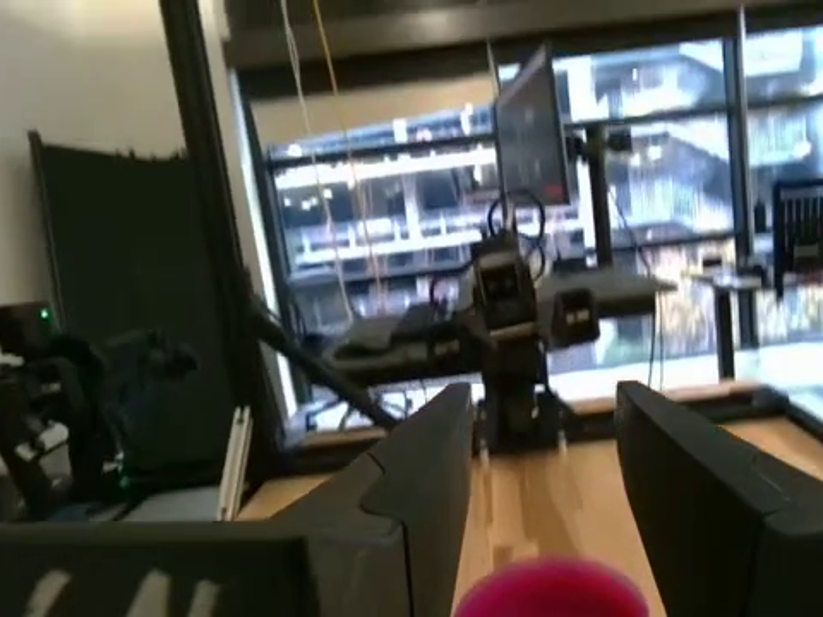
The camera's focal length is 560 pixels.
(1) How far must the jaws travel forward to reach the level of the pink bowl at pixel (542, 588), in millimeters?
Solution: Estimated 193 millimeters.
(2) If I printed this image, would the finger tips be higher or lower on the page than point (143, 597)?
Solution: The finger tips are higher in the image.
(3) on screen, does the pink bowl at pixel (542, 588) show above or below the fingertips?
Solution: The pink bowl at pixel (542, 588) appears below the fingertips in the photo.
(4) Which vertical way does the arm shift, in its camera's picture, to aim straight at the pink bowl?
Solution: I'd say down.
